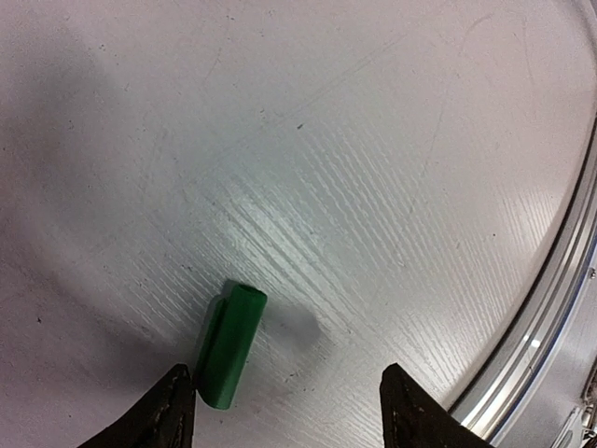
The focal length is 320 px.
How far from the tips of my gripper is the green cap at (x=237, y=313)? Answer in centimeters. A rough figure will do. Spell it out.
Three centimetres.
